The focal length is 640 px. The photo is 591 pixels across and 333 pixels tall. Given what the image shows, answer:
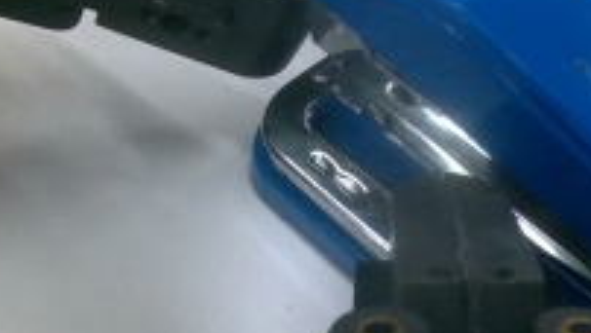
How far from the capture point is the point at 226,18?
0.396 ft

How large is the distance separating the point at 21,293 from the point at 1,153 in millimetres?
40

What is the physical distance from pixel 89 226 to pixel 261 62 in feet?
0.164

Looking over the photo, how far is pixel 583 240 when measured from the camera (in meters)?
0.082

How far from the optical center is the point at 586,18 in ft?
0.277

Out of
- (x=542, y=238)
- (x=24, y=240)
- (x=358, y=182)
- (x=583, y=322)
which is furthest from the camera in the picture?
(x=24, y=240)

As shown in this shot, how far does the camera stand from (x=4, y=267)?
0.445 feet

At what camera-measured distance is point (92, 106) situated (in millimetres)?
162

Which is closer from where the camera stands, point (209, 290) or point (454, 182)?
point (454, 182)

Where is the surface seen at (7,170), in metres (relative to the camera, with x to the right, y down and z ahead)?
(-0.063, 0.001, 0.152)

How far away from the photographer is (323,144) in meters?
0.124

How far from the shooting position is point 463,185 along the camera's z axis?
3.65 inches

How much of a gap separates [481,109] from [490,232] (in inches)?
0.75

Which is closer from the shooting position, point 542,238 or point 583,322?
point 583,322

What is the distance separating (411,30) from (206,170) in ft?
0.219

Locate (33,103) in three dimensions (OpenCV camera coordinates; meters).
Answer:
(-0.063, -0.015, 0.165)

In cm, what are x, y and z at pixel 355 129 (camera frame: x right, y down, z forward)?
(1.2, -0.7, 12.2)

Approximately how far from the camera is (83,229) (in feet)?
0.455

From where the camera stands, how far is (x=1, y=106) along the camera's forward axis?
166mm

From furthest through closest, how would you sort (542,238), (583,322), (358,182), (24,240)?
(24,240) > (358,182) > (542,238) > (583,322)

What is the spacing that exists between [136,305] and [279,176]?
3.7 cm

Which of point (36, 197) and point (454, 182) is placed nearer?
point (454, 182)
